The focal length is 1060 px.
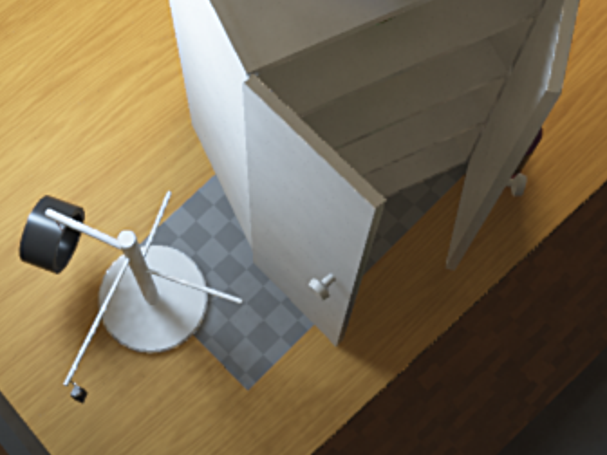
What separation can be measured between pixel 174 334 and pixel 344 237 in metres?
0.497

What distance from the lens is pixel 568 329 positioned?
7.399 feet

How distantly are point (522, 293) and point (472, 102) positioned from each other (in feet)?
2.980

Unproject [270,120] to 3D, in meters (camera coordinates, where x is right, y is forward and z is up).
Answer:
(-0.031, 0.981, 0.100)

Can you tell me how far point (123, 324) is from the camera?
1495 millimetres

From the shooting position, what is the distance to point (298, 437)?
4.822 ft

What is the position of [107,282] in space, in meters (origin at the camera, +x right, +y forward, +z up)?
(-0.281, 1.513, -0.079)

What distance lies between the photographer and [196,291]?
4.963 feet

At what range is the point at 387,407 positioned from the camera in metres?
2.195

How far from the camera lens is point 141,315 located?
1.500 meters

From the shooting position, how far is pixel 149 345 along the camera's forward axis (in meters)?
1.487

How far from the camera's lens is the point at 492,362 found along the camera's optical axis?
7.316 ft

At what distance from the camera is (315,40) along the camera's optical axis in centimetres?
98.0

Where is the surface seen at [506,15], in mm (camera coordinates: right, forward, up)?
(221, 1160, 231)
